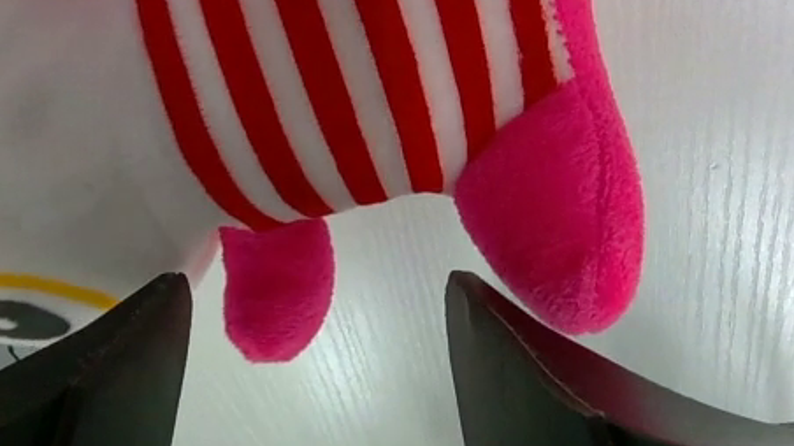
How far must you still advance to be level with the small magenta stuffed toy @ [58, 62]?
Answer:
approximately 1.0 cm
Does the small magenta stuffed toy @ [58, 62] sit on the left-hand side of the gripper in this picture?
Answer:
yep
